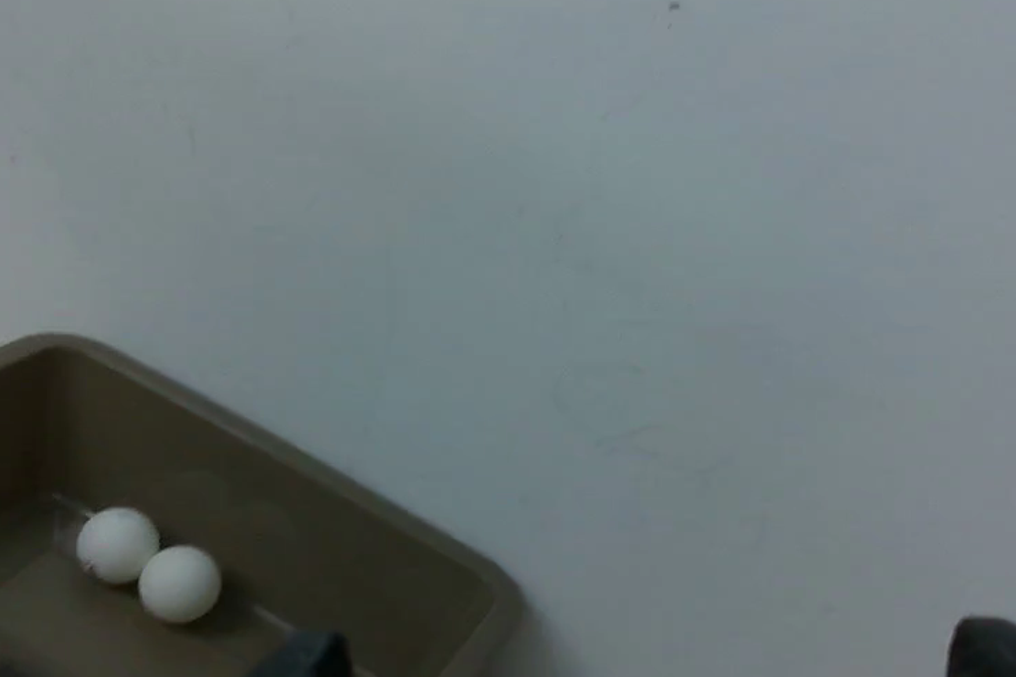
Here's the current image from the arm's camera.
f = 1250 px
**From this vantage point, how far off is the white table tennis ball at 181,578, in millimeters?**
The white table tennis ball at 181,578 lies at roughly 646 millimeters from the camera.

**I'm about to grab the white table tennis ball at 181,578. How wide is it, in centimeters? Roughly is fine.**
The white table tennis ball at 181,578 measures 4 centimeters across.

